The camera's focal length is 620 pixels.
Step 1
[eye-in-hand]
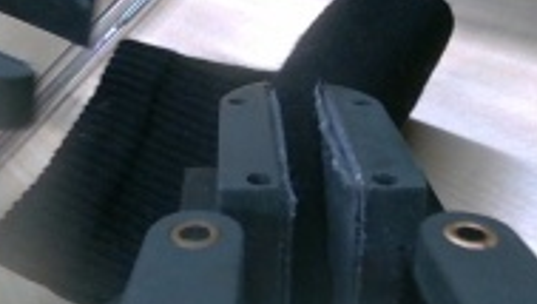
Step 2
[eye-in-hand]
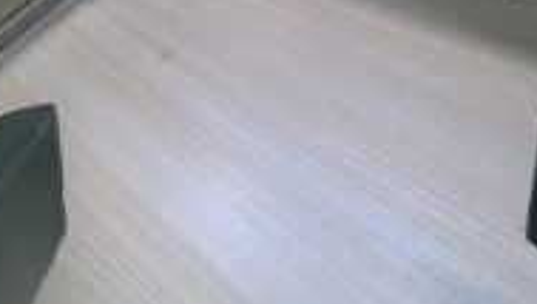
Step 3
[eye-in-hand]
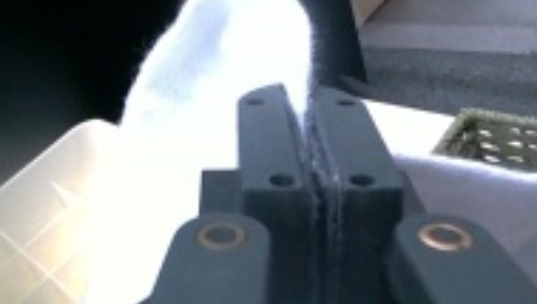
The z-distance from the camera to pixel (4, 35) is 135.2 cm.
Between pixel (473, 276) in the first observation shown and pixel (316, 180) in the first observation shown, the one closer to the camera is pixel (473, 276) in the first observation shown.
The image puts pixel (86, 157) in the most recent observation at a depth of 58.5 cm.
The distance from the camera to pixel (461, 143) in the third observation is 32.9 cm.
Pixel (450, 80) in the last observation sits 163.9 cm from the camera.
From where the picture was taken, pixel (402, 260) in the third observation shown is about 7.0 cm away.
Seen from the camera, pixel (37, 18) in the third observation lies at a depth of 140.0 cm.
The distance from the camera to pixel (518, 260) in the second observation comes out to 14.0 cm.
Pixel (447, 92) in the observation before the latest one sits 17.1 cm from the camera.
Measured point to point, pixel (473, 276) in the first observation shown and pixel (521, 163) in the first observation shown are 9.4 cm apart.
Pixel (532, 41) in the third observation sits 162.8 cm from the camera.
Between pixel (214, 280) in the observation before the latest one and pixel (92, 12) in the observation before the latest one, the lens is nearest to pixel (214, 280) in the observation before the latest one.
